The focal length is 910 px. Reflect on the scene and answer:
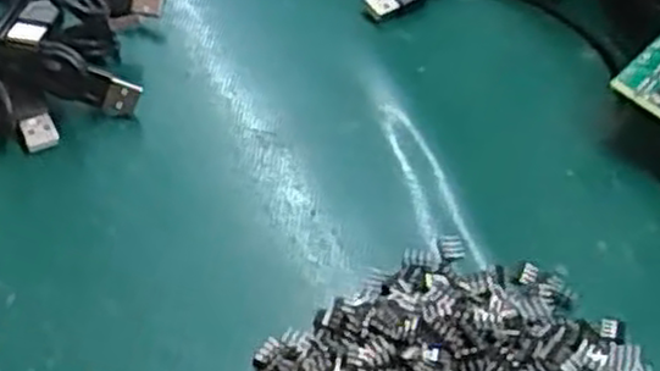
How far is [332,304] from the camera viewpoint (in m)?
0.30

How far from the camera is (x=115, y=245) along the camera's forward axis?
0.32m

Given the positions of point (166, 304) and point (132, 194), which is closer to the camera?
point (166, 304)

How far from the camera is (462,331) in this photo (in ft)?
0.92

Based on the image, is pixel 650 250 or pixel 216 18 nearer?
pixel 650 250

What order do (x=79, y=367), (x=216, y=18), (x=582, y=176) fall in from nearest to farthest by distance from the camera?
(x=79, y=367), (x=582, y=176), (x=216, y=18)

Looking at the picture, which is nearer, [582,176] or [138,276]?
[138,276]

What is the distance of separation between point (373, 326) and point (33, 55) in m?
0.17

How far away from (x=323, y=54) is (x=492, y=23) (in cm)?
7.6

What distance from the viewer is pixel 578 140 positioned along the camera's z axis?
36.4 cm

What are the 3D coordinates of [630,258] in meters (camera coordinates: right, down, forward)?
(0.104, 0.025, 0.327)

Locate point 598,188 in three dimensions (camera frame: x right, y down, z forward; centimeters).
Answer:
(10.0, 0.1, 35.0)

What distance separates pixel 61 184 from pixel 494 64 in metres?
0.18

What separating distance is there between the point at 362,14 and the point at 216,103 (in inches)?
3.16

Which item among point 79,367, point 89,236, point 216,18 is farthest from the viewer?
point 216,18

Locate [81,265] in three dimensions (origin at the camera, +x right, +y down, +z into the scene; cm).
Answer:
(-8.5, 2.7, 30.8)

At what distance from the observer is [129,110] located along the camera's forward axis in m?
0.35

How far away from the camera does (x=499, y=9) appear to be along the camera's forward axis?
41.3 centimetres

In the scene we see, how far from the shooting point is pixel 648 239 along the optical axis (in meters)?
0.33

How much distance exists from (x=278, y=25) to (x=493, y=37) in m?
0.09

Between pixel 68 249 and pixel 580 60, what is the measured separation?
22.4 cm

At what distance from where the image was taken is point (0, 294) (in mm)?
295

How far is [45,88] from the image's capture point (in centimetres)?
34.5
